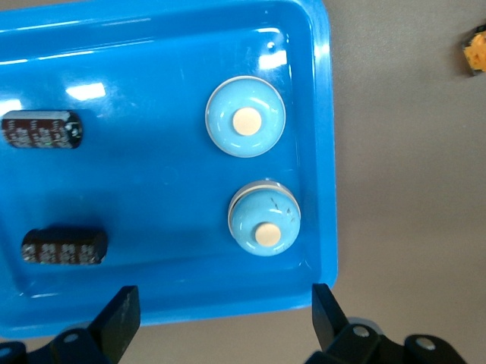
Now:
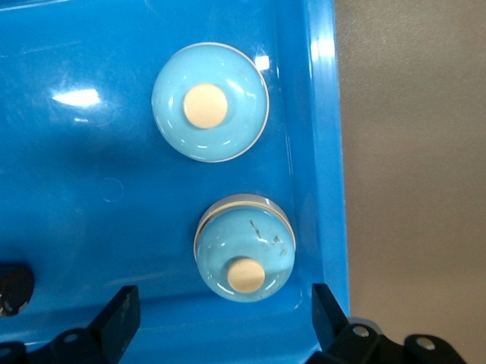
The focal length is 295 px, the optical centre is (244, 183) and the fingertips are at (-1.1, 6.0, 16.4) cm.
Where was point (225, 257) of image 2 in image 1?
[253, 222]
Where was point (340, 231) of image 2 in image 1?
[332, 206]
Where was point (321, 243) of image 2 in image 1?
[319, 214]
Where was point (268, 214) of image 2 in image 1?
[282, 194]
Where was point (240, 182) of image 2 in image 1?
[262, 171]
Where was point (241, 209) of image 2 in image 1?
[264, 190]
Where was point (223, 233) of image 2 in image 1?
[252, 207]
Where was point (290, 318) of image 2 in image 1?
[295, 272]
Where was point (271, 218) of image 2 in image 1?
[284, 197]
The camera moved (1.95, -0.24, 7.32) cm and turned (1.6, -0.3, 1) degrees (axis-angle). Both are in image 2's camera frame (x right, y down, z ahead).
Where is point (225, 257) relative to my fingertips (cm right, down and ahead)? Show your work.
Same point in image 1: (253, 222)
Lens distortion: small
Without the rotation = (253, 222) rotated by (-1.6, 0.3, -1) degrees = (255, 230)
Disparity in x = 255 - 225 = 30 px
Pixels from centre = 255 - 244 = 11 px
Depth = (focal length * move right - pixels from centre * move ahead) / disparity = (295 * 1.95 - 11 * 7.32) / 30 = (575.25 - 80.52) / 30 = 494.73 / 30 = 16.5 cm
Right of the camera = (x - centre x) * depth / focal length = (225 - 244) * 16.5 / 295 = -1.1 cm
Down from the camera = (y - centre y) * depth / focal length = (257 - 183) * 16.5 / 295 = 4.1 cm
Offset = (right, down, depth) - fingertips = (-1.1, 4.1, 16.5) - (-1.1, 6.0, 16.4) = (0.0, -1.9, 0.1) cm
Between the fingers? maybe
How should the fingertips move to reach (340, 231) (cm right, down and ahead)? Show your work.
Same point in image 1: (332, 206)
Lens distortion: small
Without the rotation = (332, 206) rotated by (-1.6, 0.3, -1) degrees = (334, 213)
Disparity in y = 213 - 231 = -18 px
Pixels from centre = 213 - 183 = 30 px
Depth = (focal length * move down - pixels from centre * move ahead) / disparity = (295 * (-0.24) - 30 * 7.32) / (-18) = (-70.8 - 219.6) / (-18) = -290.4 / (-18) = 16.1 cm
Right of the camera = (x - centre x) * depth / focal length = (340 - 244) * 16.1 / 295 = 5.2 cm
Down from the camera = (y - centre y) * depth / focal length = (231 - 183) * 16.1 / 295 = 2.6 cm
Offset = (right, down, depth) - fingertips = (5.2, 2.6, 16.1) - (-1.1, 6.0, 16.4) = (6.3, -3.4, -0.3) cm
Between the fingers? no
